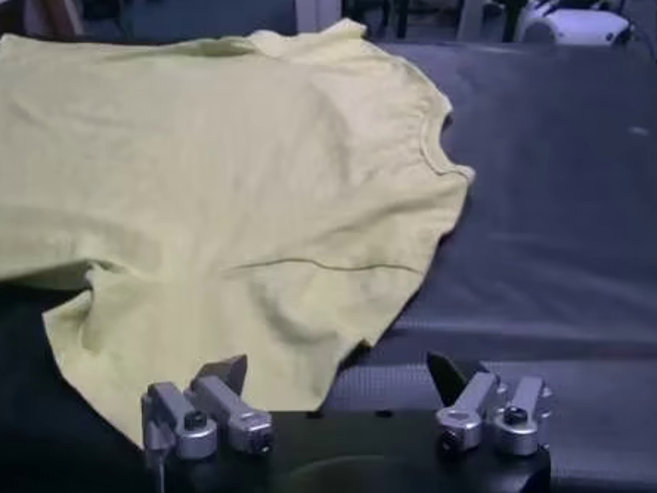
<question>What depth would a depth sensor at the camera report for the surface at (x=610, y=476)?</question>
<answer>217 mm.</answer>
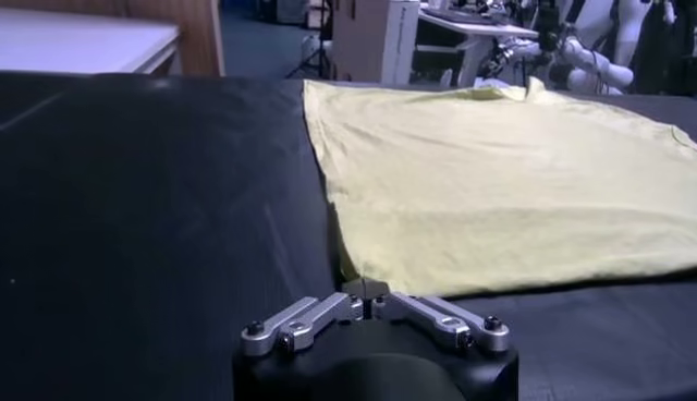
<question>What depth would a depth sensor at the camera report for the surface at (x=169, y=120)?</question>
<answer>446 mm.</answer>
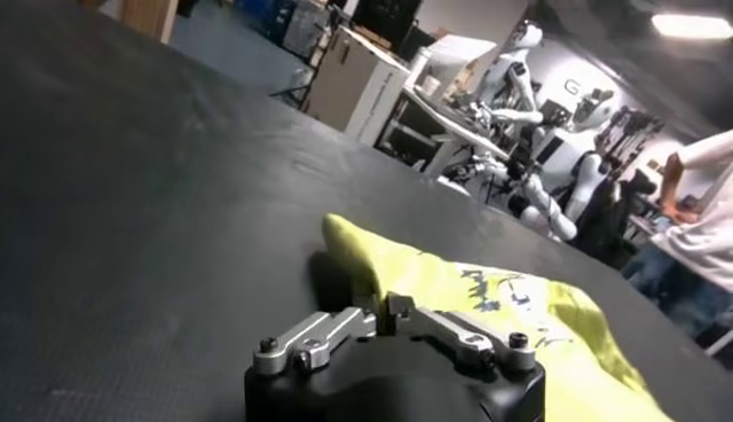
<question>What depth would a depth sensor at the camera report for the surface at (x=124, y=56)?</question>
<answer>395 mm.</answer>
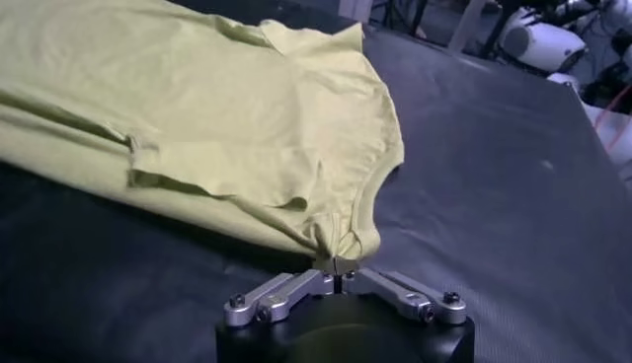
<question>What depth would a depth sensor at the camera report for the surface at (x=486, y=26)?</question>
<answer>2863 mm.</answer>
